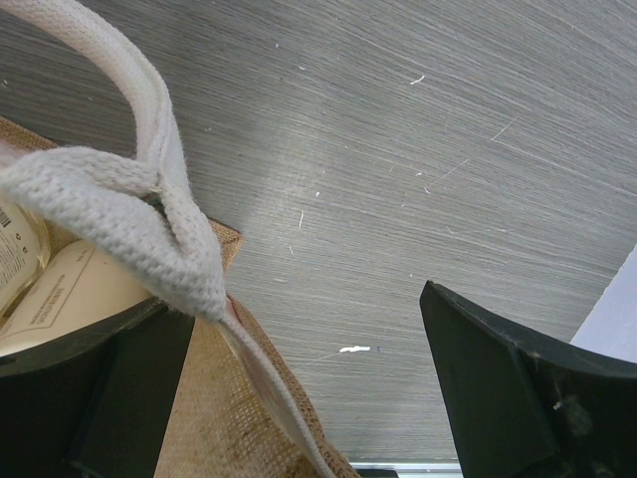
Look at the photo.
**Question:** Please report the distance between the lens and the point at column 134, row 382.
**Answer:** 10.2cm

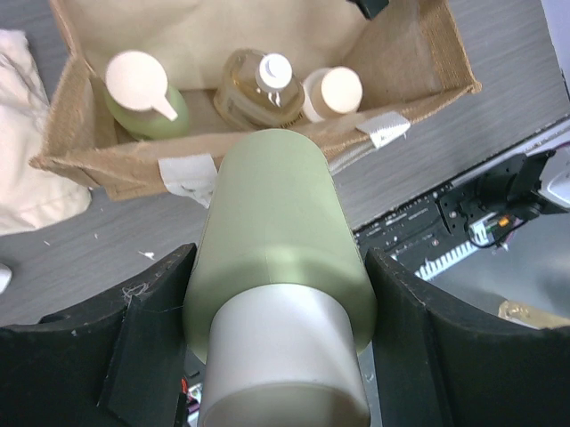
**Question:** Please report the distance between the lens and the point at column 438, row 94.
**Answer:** 31.3cm

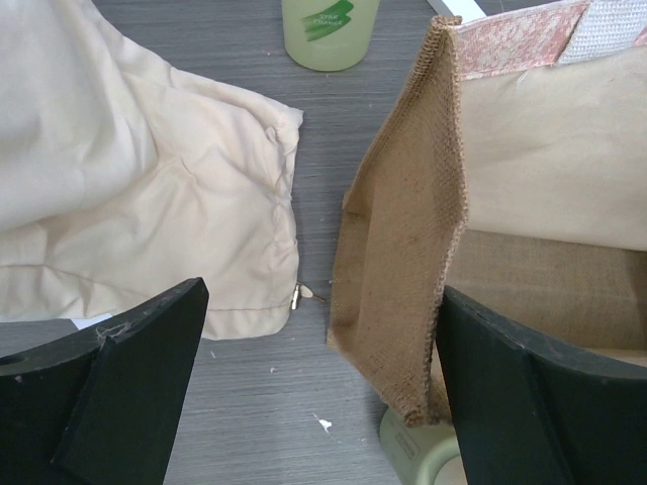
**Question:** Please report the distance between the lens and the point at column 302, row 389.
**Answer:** 36.7cm

